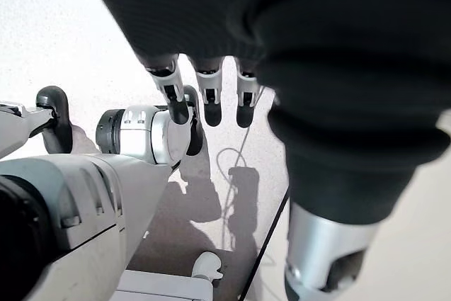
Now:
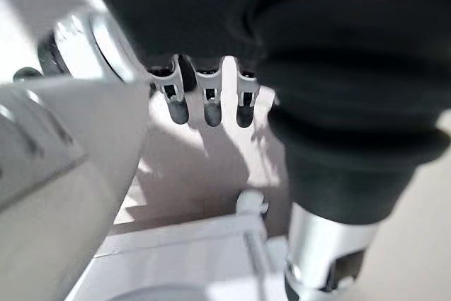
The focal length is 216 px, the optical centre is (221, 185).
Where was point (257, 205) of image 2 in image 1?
[212, 271]
